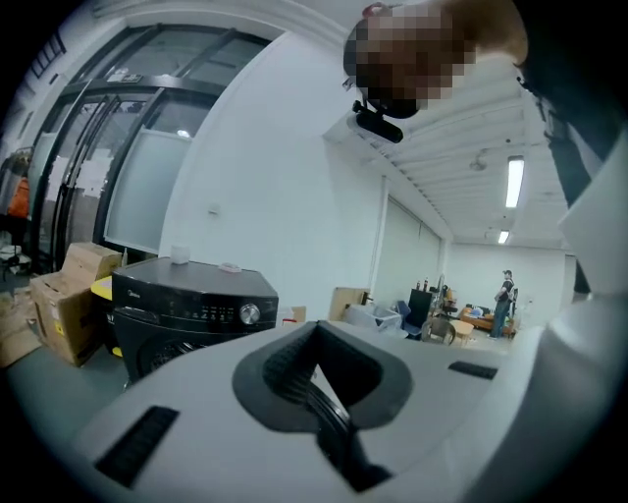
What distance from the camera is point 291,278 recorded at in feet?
4.436

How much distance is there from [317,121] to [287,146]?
1.857 ft

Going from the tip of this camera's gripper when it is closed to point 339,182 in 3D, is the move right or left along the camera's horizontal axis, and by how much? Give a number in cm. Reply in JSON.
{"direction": "right", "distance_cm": 24.1}

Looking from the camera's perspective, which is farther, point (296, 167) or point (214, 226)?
point (296, 167)

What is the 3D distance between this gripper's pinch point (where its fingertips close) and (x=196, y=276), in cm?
59.0

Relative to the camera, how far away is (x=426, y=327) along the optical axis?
5.885ft

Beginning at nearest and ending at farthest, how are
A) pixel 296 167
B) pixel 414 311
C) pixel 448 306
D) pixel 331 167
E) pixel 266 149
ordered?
pixel 266 149
pixel 296 167
pixel 331 167
pixel 414 311
pixel 448 306

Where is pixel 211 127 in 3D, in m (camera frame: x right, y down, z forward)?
(-0.880, -1.030, 0.866)

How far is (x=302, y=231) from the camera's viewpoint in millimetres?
1380

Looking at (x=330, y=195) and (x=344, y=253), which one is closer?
(x=330, y=195)

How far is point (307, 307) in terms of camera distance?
145.8 cm

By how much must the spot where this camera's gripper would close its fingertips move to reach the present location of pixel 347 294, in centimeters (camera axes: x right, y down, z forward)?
(36.1, 47.1, 158.5)

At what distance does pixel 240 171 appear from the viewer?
1.057m

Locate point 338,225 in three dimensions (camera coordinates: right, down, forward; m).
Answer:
(0.233, -0.269, 1.590)

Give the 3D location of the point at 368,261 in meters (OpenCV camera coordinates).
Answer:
(0.683, 0.155, 1.889)

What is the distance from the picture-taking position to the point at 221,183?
0.994 metres

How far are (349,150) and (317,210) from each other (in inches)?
37.23

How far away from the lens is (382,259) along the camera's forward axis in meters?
2.269

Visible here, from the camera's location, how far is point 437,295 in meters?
2.263

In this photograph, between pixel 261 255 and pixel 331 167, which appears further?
pixel 331 167

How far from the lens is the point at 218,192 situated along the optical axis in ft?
3.247

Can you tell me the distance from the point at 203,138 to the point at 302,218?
3.680 ft

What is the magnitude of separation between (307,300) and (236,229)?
3.075 ft

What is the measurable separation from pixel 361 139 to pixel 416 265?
283.9 cm

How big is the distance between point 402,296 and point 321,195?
2652mm

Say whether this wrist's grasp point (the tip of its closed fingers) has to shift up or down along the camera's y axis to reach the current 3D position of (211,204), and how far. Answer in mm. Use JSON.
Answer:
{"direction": "up", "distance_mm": 402}

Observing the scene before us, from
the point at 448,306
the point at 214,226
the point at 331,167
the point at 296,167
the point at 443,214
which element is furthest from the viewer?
the point at 448,306
